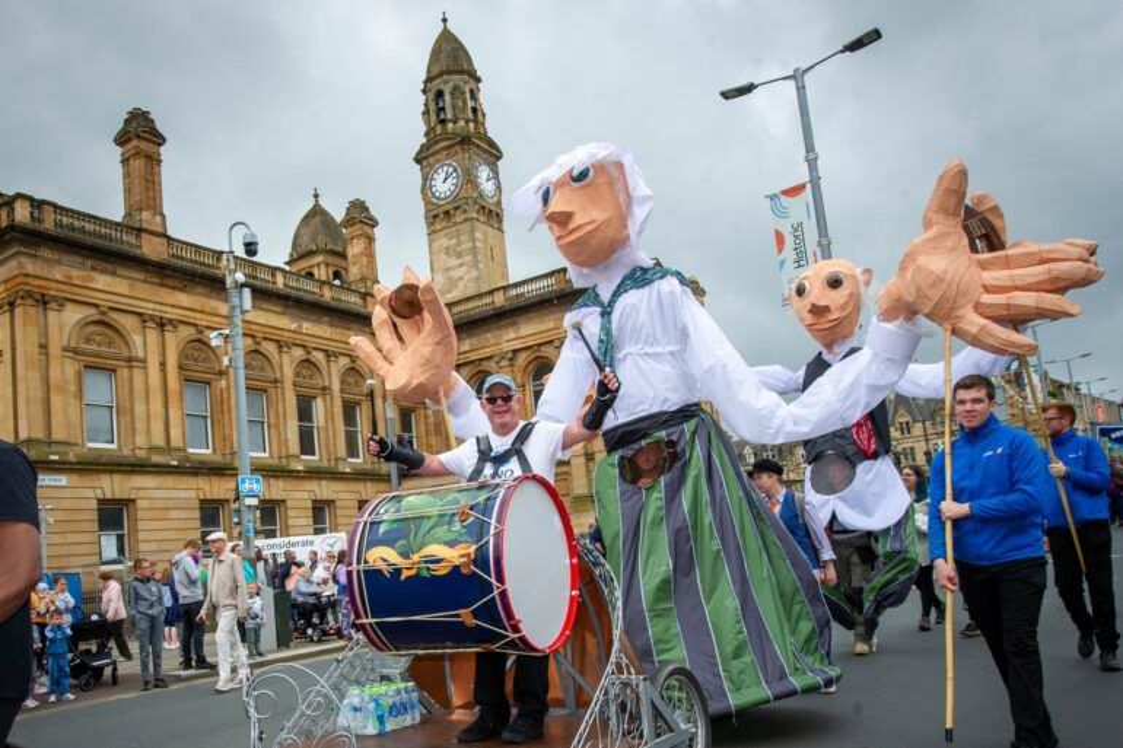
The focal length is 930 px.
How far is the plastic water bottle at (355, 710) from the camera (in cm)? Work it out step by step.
Edge pixels: (353, 684), (357, 735)
Actual size: about 24.8 cm
Size in the image = sqrt((357 - 353)^2 + (735 - 684)^2) = 51 px
Distance = focal length * actual size / size in the image = 930 * 24.8 / 51 = 452.2 cm
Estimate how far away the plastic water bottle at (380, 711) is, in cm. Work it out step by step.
Edge pixels: (379, 683), (379, 734)
Actual size: about 24.9 cm
Size in the image = 734 - 683 = 51 px
Distance = focal length * actual size / size in the image = 930 * 24.9 / 51 = 454.1 cm
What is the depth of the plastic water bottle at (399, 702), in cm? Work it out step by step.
Edge pixels: (395, 682), (400, 728)
Actual size: about 23.4 cm
Size in the image = sqrt((400 - 395)^2 + (728 - 682)^2) = 46 px
Distance = focal length * actual size / size in the image = 930 * 23.4 / 46 = 473.1 cm
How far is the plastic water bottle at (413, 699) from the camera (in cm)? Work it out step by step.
Edge pixels: (407, 680), (415, 724)
Actual size: about 22.6 cm
Size in the image = sqrt((415 - 407)^2 + (724 - 680)^2) = 45 px
Distance = focal length * actual size / size in the image = 930 * 22.6 / 45 = 467.1 cm
